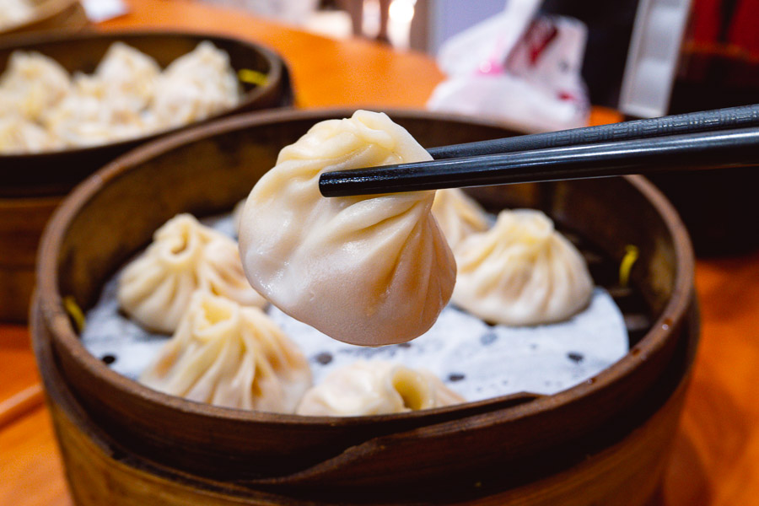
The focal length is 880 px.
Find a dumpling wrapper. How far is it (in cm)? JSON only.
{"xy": [347, 239], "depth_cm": 21.1}
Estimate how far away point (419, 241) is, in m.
0.214
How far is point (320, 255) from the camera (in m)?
0.212
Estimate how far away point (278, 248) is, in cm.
21.4
